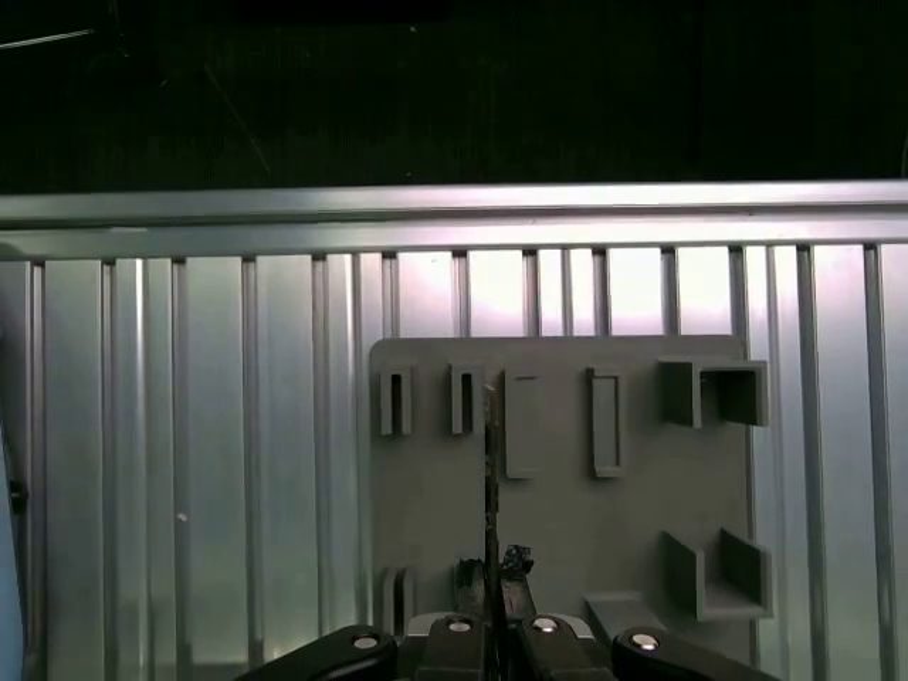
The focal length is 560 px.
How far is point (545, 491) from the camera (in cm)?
30.8
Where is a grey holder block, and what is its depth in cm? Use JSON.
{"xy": [732, 382], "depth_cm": 29.7}
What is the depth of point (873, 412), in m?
0.319
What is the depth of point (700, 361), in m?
0.276
